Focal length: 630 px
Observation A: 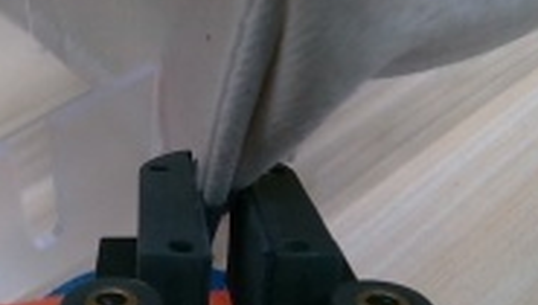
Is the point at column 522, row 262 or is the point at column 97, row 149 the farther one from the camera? The point at column 522, row 262, I'd say.
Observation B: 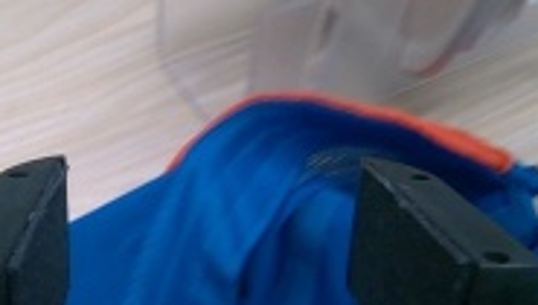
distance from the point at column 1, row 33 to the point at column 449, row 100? I get 20.1 cm.
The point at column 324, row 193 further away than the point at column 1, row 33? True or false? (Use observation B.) False
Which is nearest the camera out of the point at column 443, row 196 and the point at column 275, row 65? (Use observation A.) Pretty sure it's the point at column 275, row 65.
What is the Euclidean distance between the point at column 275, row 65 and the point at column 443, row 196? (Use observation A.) I'd say 14.2 cm.
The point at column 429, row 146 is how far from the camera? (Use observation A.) Its depth is about 23.6 cm.
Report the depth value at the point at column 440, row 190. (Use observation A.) Estimated at 22.4 cm.
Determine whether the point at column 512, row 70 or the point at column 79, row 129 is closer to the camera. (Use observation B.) The point at column 79, row 129 is closer.
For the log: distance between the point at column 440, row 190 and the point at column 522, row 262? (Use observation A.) It's about 3.4 cm.
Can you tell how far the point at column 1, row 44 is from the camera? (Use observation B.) I'd estimate 27.4 cm.
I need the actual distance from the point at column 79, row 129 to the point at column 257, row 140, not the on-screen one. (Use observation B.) It comes to 8.7 cm.
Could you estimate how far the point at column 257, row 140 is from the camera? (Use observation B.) It's about 19.9 cm away.
